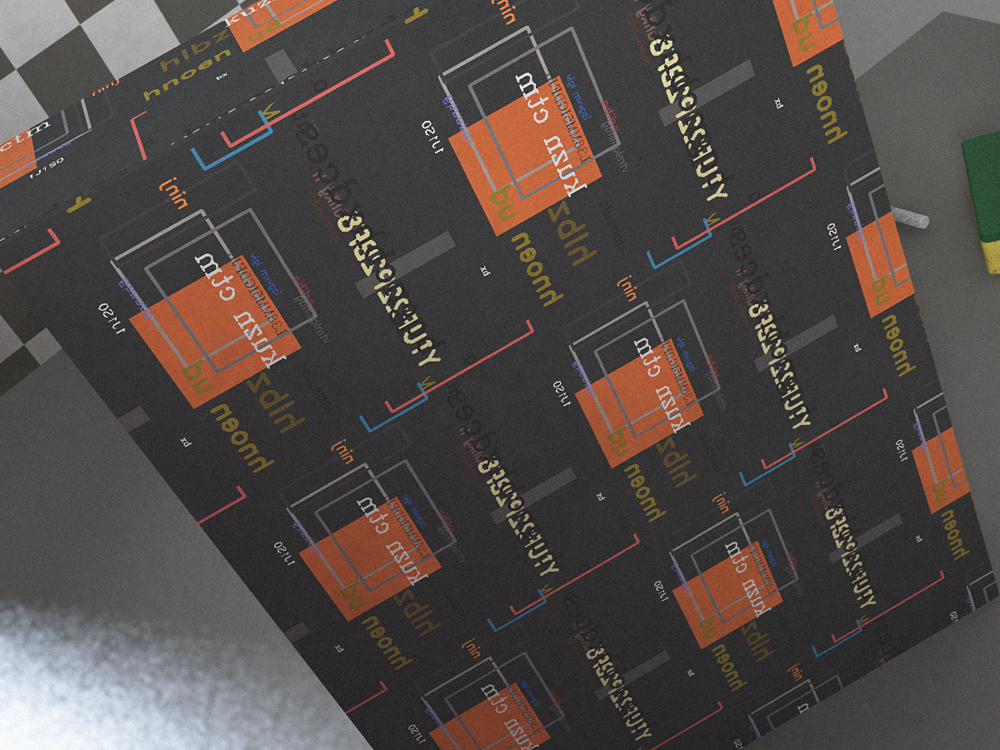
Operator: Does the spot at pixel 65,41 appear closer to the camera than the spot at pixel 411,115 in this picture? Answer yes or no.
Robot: no
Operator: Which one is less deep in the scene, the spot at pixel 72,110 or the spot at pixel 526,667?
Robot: spot at pixel 72,110
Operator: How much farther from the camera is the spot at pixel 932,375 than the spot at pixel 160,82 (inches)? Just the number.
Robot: 3.2
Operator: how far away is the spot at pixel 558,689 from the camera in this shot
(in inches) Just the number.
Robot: 17.3
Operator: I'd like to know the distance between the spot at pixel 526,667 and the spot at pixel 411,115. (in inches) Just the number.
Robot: 7.1
